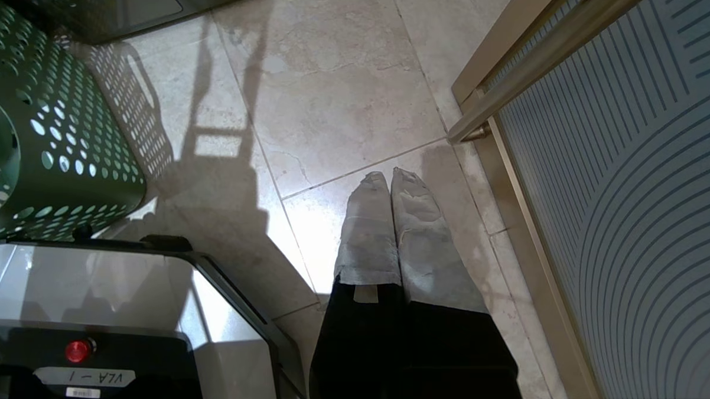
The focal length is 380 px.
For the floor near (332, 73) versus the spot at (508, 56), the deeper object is the floor near (332, 73).
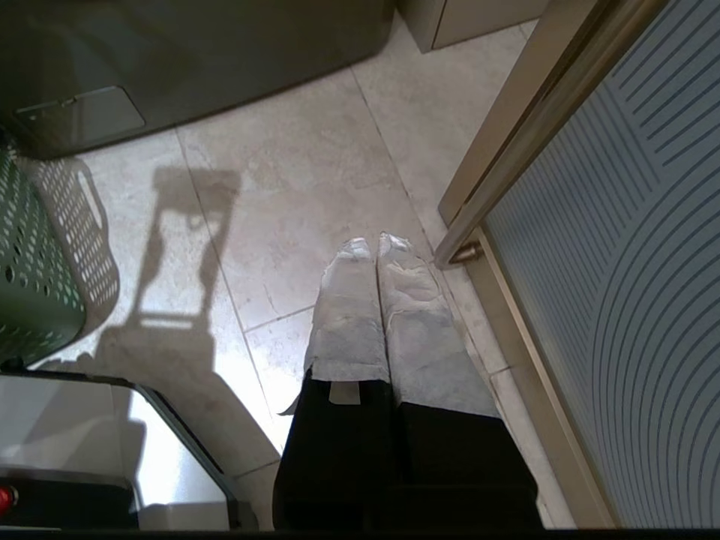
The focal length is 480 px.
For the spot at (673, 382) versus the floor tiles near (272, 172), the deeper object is the floor tiles near (272, 172).
